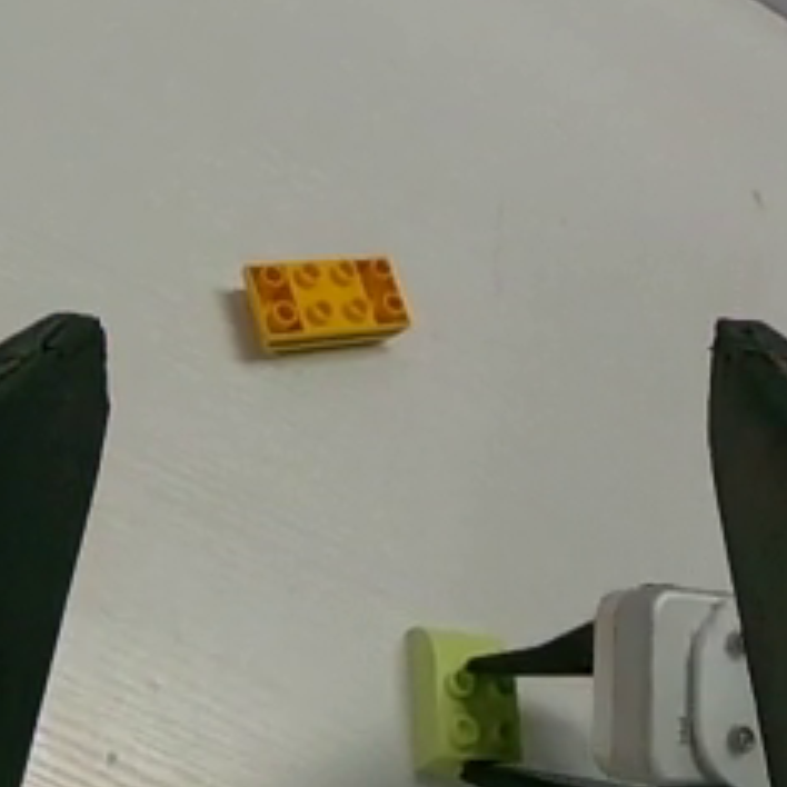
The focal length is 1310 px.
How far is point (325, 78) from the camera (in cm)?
59.3
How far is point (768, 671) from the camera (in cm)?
12.0
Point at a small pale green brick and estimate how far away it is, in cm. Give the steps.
Position in the image: (461, 711)
Edge pixels: (458, 635), (467, 762)
Apparent size = sqrt((467 - 458)^2 + (762 - 635)^2) = 127 px
True size: about 4.2 cm
Depth = focal length * true size / apparent size = 1310 * 4.2 / 127 = 43.3 cm
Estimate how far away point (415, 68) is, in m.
0.627
